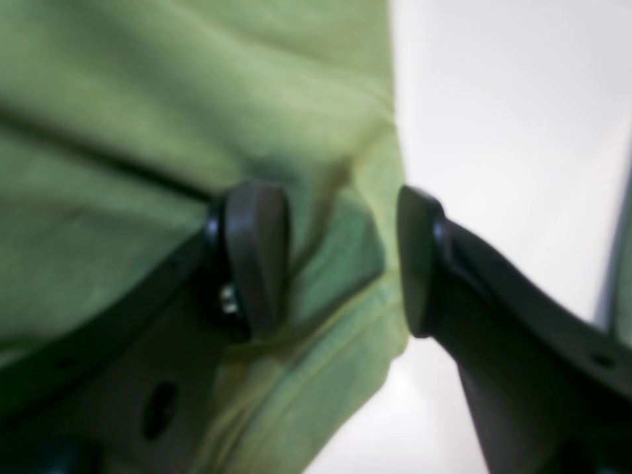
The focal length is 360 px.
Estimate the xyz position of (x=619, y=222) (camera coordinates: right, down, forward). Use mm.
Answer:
(169, -8, 189)

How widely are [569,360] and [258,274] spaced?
2.46 inches

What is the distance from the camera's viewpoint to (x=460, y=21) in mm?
147

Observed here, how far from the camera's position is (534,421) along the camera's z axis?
0.059 meters

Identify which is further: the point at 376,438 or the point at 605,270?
the point at 605,270

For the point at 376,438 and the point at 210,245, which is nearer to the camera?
the point at 210,245

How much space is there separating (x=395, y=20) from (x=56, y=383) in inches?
5.76

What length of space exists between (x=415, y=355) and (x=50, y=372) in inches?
4.53

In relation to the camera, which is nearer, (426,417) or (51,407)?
(51,407)

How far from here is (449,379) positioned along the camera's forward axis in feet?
0.467

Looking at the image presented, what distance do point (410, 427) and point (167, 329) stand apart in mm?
106

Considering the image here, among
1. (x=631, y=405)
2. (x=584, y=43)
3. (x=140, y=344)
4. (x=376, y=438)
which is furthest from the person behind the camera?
(x=584, y=43)

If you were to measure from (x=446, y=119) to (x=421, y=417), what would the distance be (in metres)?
0.118

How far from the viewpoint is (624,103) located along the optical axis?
193 mm

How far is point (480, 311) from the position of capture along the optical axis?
0.230 feet

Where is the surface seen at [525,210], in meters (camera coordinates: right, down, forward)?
(0.097, -0.012, 0.160)

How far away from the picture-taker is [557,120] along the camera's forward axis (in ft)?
0.557

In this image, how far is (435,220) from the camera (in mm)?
83

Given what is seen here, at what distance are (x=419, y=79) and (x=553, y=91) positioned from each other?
8.2 cm

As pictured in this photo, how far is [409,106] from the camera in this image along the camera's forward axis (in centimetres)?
13.4

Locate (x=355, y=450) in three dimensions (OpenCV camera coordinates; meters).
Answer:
(0.014, 0.074, 0.125)

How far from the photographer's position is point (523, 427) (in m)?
0.062

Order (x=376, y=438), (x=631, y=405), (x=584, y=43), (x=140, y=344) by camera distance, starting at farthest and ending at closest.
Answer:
(x=584, y=43) → (x=376, y=438) → (x=140, y=344) → (x=631, y=405)
